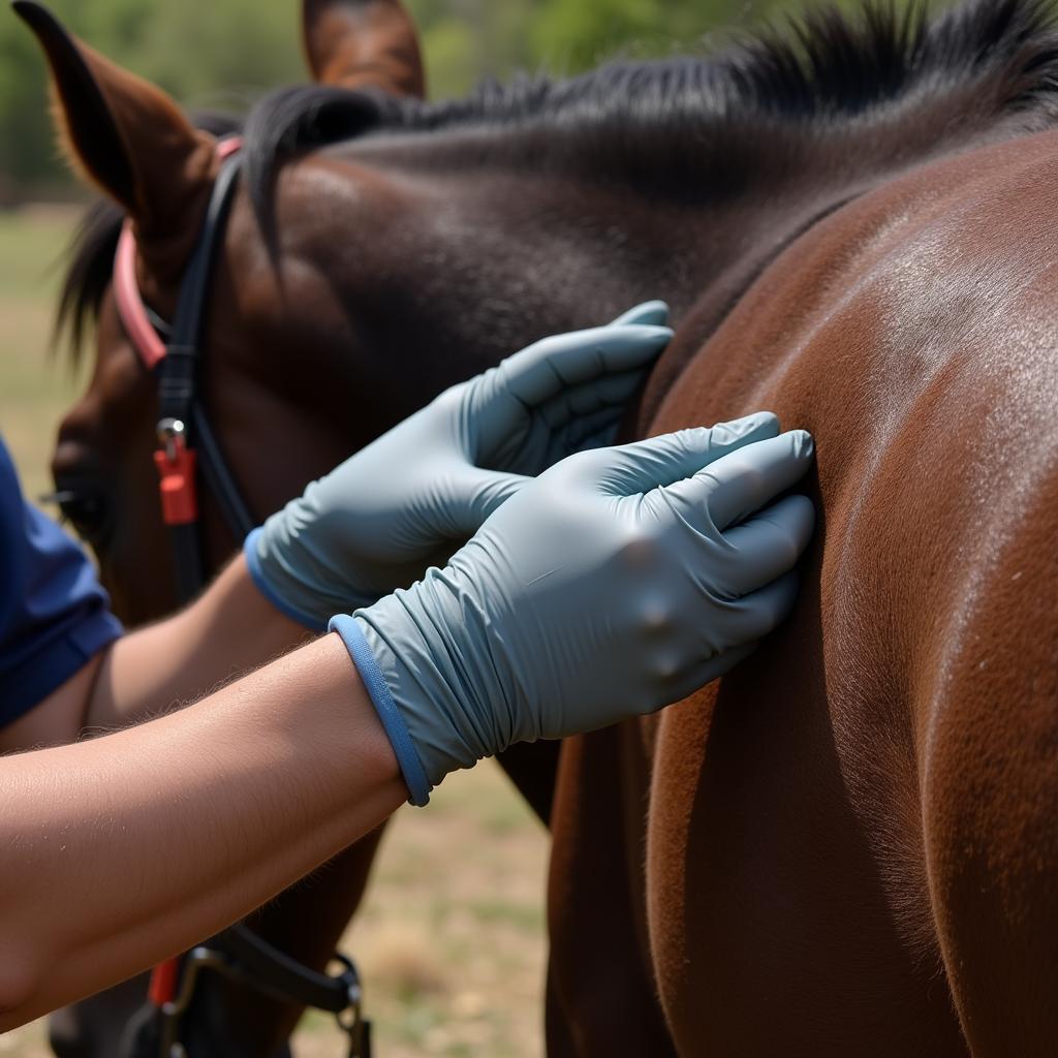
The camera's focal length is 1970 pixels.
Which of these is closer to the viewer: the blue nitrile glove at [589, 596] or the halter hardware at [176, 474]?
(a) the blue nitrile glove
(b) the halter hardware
a
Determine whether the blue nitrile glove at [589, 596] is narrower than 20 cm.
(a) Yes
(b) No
a
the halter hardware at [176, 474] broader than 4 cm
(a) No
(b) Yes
a
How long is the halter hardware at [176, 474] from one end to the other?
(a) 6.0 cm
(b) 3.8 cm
a
